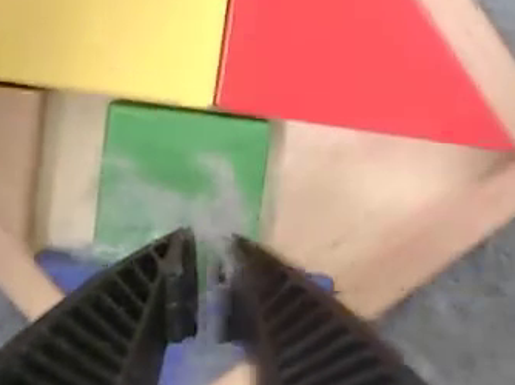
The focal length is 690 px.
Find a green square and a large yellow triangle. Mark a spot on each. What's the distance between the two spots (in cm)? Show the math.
Green square: pixel (178, 167), depth ~ 15.3 cm
Large yellow triangle: pixel (110, 8), depth ~ 14.7 cm
Gap in the image plane ~ 3.6 cm
Depth gap = 15.3 - 14.7 = 0.6 cm
Straight-line distance = sqrt(gap in the image plane**2 + depth gap**2) = sqrt(3.6**2 + 0.6**2) = 3.6 cm
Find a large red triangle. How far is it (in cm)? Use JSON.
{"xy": [332, 43], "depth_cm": 15.3}
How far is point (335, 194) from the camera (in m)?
0.16
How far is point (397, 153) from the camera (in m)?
0.16
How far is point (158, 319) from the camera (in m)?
0.11
